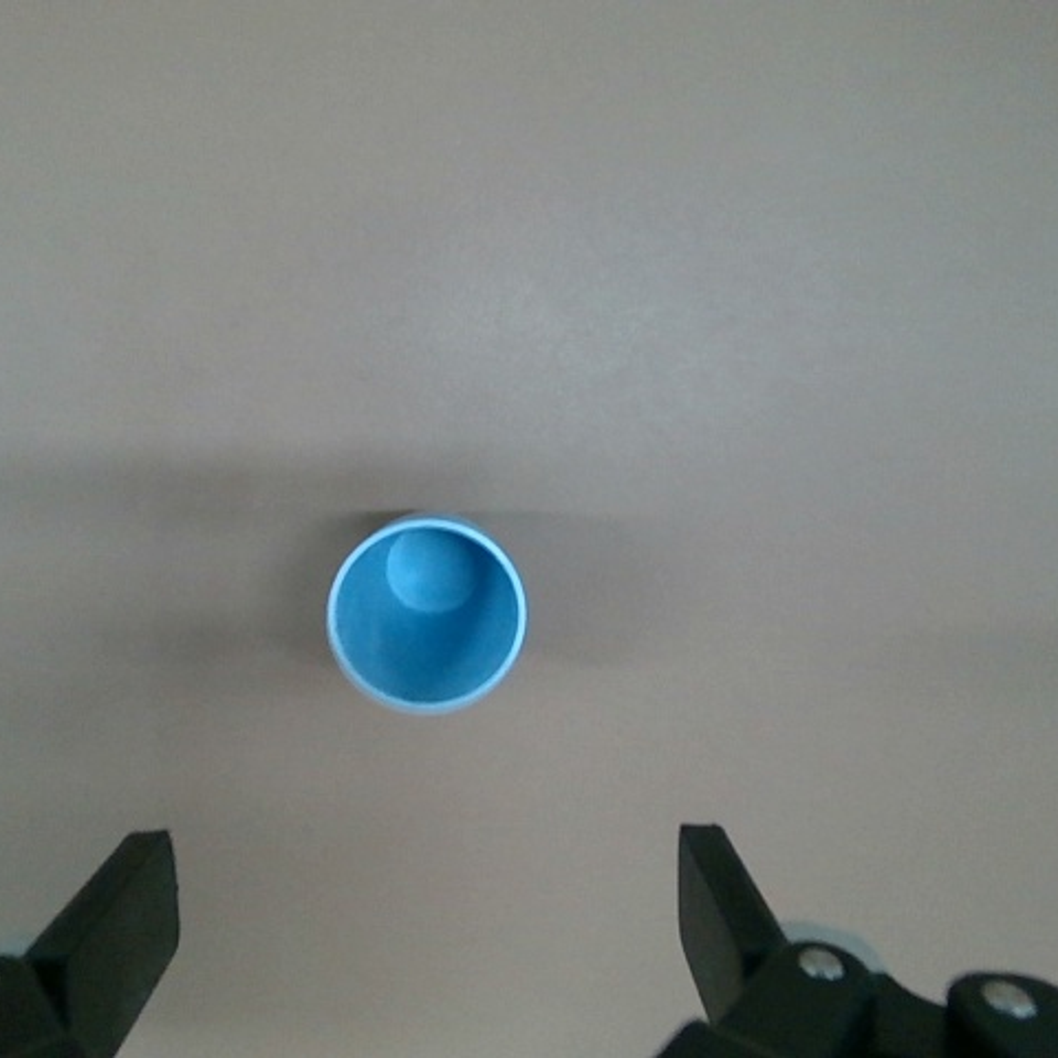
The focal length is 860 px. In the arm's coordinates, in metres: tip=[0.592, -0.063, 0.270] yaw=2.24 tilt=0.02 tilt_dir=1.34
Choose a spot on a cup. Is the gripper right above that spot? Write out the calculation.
Cup: at (428, 620)
Spot straight below the gripper: (449, 583)
Error right in the picture: about -0.011 m
Error up in the picture: about -0.018 m
Picture right, in the arm's axes = (cos(yaw), sin(yaw)) = (cos(2.24), sin(2.24)) = (-0.620, 0.784)
Picture up, in the arm's axes = (-sin(yaw), cos(yaw)) = (-0.784, -0.620)
Move = error right * picture right + error up * picture up = -0.011 * (-0.620, 0.784) + (-0.018) * (-0.784, -0.620) = (0.021, 0.003) m
New position = tip + move = (0.592, -0.063) + (0.021, 0.003) = (0.613, -0.060) m
Distance to move = sqrt(0.021^2 + 0.003^2) = 0.021 m
Lined up (within 0.02 m)? 0.021 >= 0.02, so no
